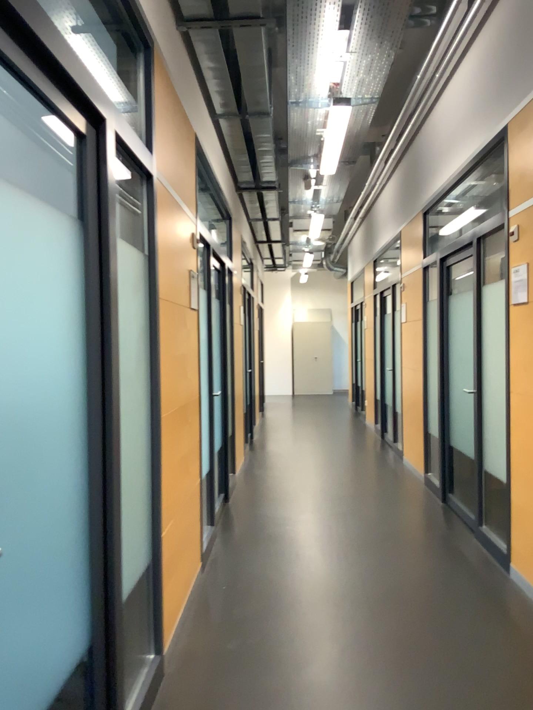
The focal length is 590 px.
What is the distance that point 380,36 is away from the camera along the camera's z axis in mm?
3666

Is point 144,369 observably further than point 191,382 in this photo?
No

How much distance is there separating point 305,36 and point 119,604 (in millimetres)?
3404

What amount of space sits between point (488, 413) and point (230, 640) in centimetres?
218

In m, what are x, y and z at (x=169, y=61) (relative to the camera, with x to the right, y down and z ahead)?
(-0.54, -1.59, 3.21)

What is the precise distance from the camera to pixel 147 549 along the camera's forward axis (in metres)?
2.35

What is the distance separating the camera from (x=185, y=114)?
338 cm

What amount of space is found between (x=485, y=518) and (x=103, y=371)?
10.1 feet

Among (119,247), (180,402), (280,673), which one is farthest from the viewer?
(180,402)

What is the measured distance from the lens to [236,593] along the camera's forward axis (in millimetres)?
3199

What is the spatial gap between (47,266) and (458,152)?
11.7 feet

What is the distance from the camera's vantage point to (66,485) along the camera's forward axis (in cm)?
157

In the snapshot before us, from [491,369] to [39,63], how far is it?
10.6ft

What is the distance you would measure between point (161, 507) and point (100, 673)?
826mm

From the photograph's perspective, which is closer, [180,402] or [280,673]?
[280,673]

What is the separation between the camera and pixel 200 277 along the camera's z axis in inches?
138

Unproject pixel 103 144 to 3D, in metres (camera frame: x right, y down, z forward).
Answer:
(-0.50, -0.63, 1.78)

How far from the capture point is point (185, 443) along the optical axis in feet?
10.3

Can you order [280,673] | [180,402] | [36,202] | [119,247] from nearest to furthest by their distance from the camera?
[36,202] < [119,247] < [280,673] < [180,402]

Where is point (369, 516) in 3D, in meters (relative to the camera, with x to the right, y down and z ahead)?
(0.78, 1.25, 4.50)

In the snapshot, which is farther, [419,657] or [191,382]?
[191,382]

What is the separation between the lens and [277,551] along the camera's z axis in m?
3.82

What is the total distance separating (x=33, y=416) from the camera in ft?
4.45
